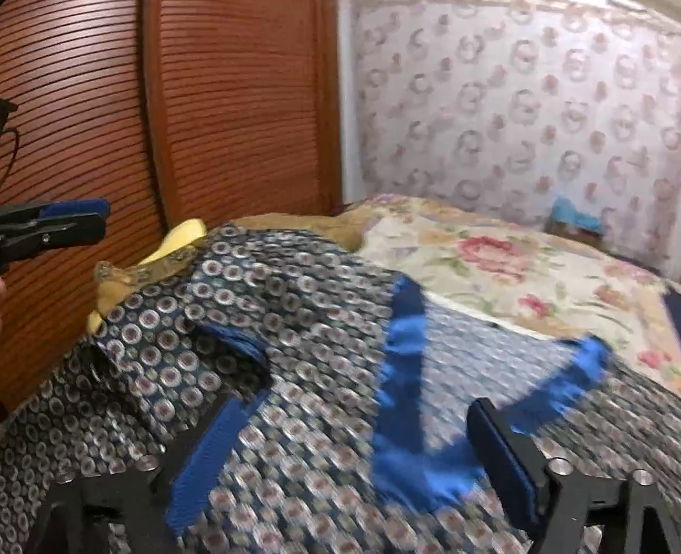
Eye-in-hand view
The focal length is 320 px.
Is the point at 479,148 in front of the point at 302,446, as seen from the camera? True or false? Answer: False.
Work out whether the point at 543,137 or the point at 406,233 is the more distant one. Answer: point at 543,137
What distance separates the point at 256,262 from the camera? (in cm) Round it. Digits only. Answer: 30
